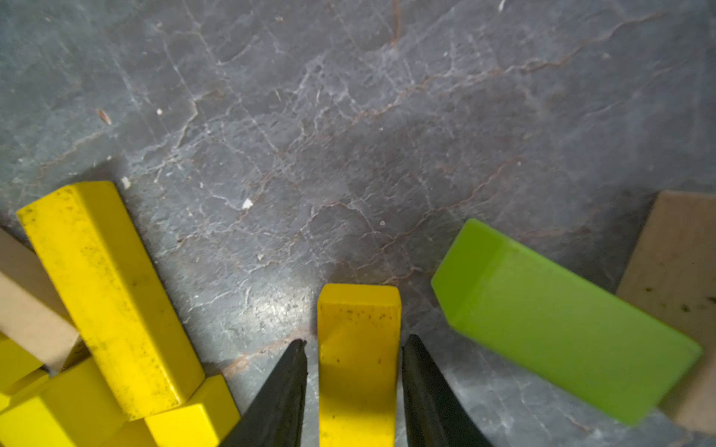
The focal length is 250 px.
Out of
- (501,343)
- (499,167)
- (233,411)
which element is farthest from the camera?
(233,411)

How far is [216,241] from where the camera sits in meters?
0.106

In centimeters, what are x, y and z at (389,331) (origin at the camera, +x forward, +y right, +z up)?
(8.9, 1.4, -3.8)

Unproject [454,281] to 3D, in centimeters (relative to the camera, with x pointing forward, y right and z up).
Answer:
(8.1, 3.3, -2.0)

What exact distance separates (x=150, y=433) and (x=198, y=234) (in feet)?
0.291

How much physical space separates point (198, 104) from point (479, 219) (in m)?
0.115

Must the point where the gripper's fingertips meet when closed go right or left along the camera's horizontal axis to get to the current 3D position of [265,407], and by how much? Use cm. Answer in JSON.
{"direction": "left", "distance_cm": 2.3}

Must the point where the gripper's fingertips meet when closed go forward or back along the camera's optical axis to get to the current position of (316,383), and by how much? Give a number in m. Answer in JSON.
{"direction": "forward", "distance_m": 0.018}

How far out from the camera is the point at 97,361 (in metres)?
0.103

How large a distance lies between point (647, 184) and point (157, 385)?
198mm

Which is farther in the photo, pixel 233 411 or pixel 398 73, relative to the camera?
pixel 233 411

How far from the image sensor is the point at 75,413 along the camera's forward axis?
0.314ft

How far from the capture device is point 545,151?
8.8 centimetres

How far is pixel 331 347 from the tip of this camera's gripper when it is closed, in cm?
1.0

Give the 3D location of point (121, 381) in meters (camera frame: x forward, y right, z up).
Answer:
(0.104, -0.096, -0.064)

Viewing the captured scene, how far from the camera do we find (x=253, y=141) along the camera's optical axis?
0.097 metres

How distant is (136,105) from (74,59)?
2.9cm

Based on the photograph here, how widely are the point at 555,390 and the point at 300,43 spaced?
6.36 inches

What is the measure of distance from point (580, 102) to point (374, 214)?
79 mm

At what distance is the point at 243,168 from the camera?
3.91 inches

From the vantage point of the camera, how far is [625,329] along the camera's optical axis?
2.58 inches

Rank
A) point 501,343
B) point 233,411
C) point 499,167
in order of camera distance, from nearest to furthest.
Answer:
point 501,343
point 499,167
point 233,411

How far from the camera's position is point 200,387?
111mm

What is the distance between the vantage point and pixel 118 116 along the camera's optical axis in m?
0.101

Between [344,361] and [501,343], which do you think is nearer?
[501,343]

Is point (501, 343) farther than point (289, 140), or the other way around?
point (289, 140)

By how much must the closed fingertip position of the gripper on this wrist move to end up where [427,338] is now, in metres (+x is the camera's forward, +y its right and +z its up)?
(0.009, 0.031, 0.004)
